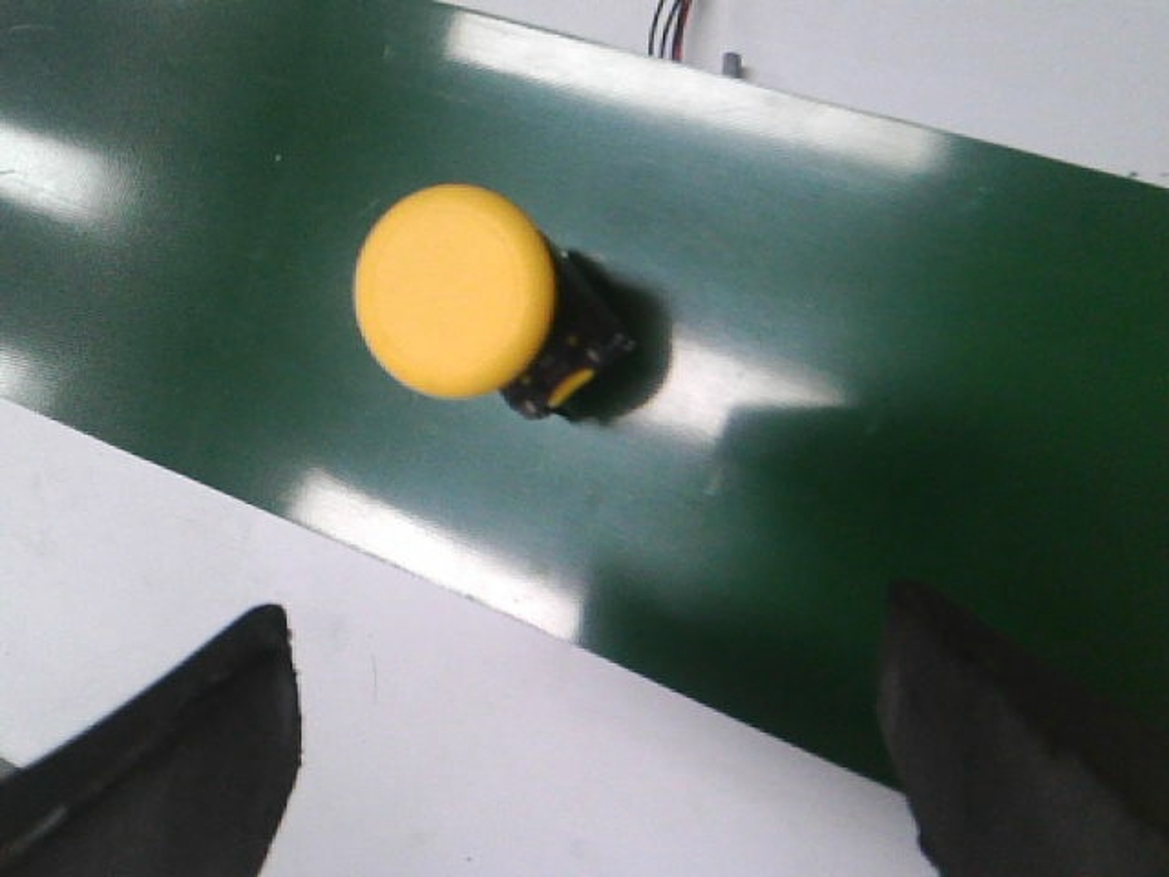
What's the camera depth reading for the yellow-capped button at x=457, y=274? Tell me briefly. Answer: 16.2 cm or so.
What's the yellow-capped button at x=457, y=274's width? Tell me briefly. Answer: Around 3.8 cm, I'd say.
